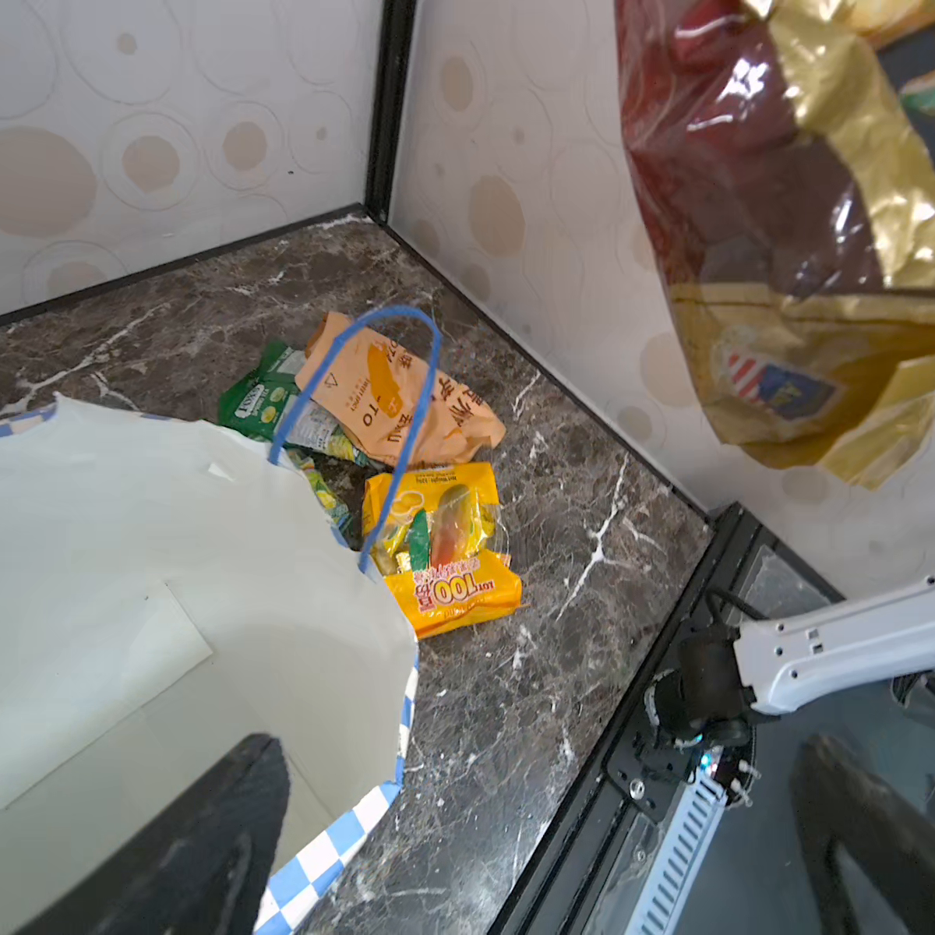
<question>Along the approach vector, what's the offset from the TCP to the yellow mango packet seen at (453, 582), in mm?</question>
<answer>344 millimeters</answer>
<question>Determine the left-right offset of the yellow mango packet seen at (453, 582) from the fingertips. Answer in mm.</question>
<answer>left: 76 millimeters</answer>
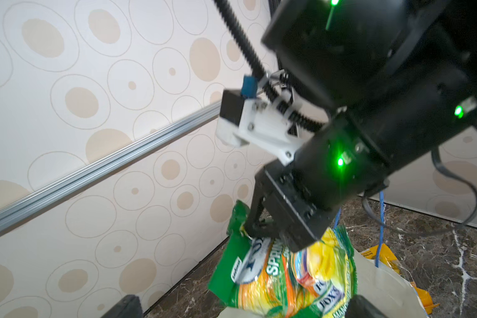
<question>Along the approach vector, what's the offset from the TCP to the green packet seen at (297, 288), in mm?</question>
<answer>69 millimeters</answer>
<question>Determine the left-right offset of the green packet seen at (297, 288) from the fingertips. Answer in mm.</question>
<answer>right: 50 millimeters</answer>
